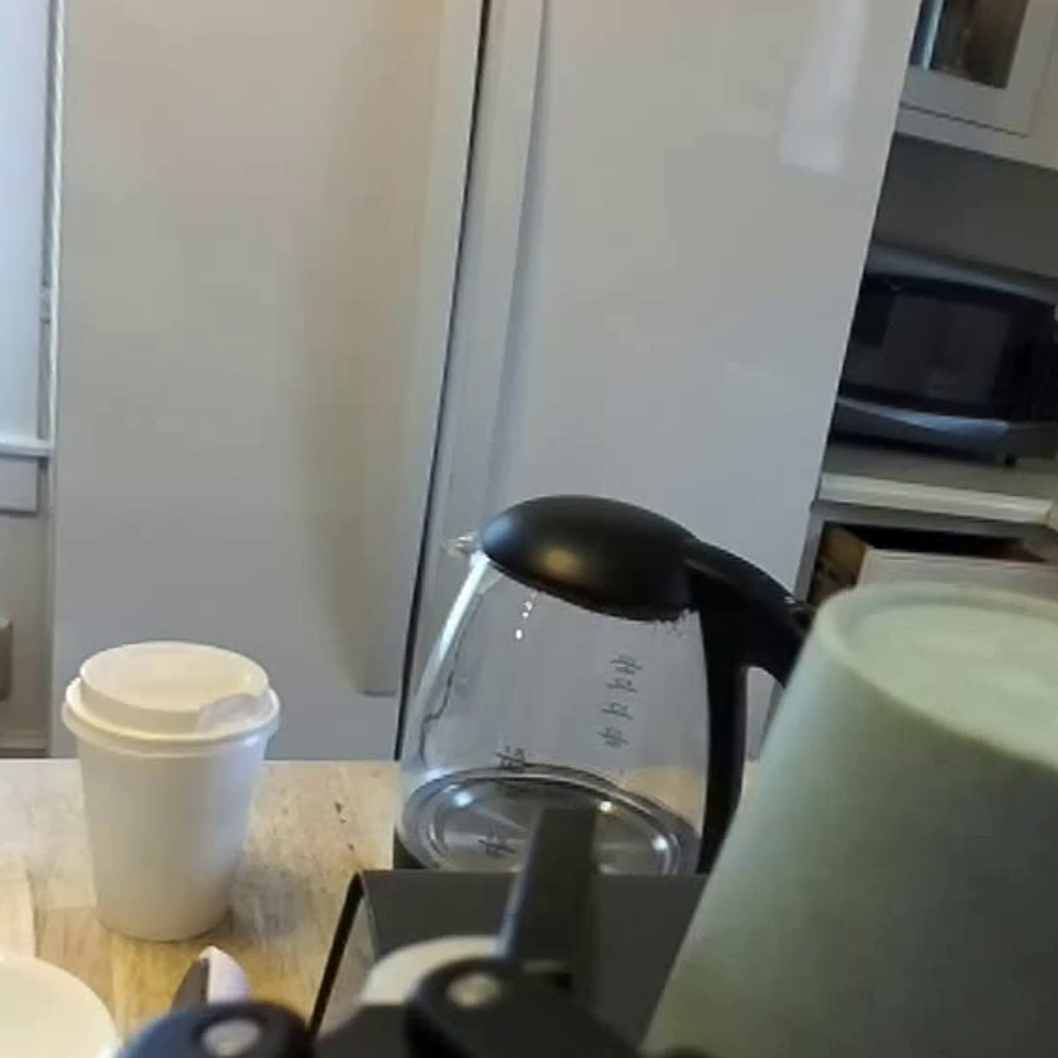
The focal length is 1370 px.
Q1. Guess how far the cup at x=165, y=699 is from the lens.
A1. 597 millimetres

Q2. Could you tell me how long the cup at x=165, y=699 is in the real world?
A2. 134 millimetres

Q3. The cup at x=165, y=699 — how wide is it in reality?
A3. 72 millimetres

